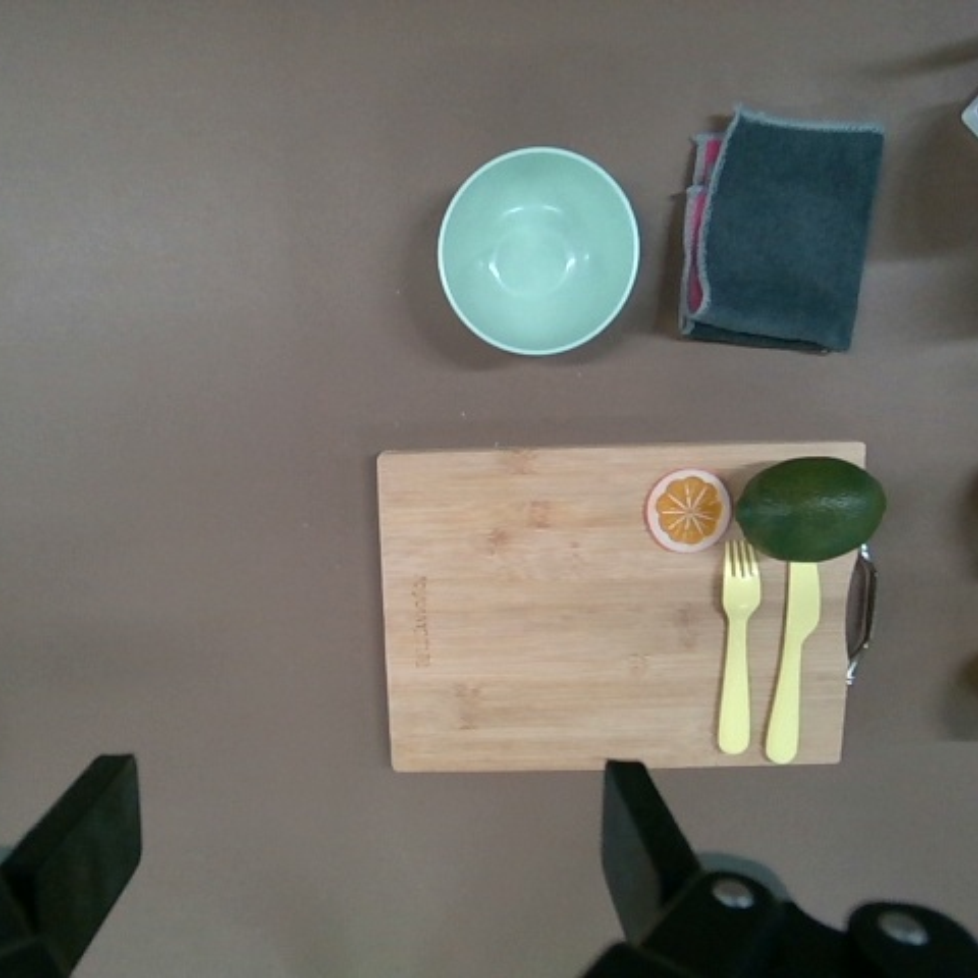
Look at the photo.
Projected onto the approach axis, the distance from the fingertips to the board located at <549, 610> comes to 15.3 in.
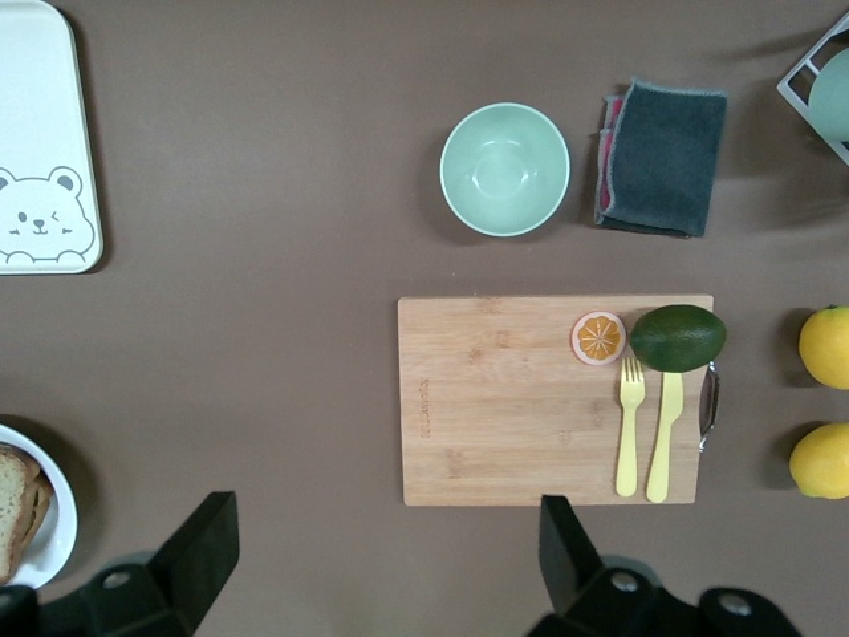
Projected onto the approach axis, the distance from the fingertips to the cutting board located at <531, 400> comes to 15.4 in.
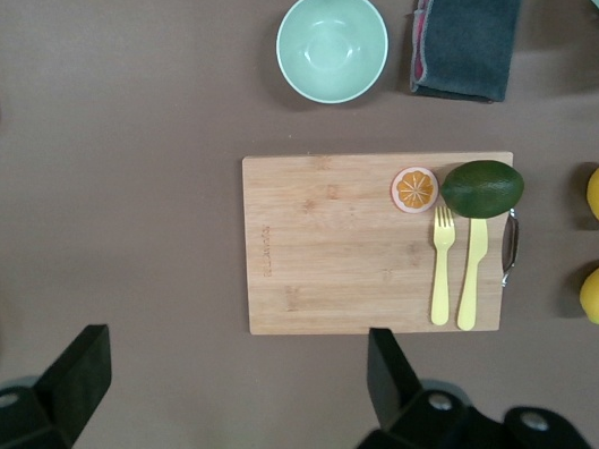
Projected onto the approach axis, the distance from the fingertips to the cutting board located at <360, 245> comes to 15.4 in.
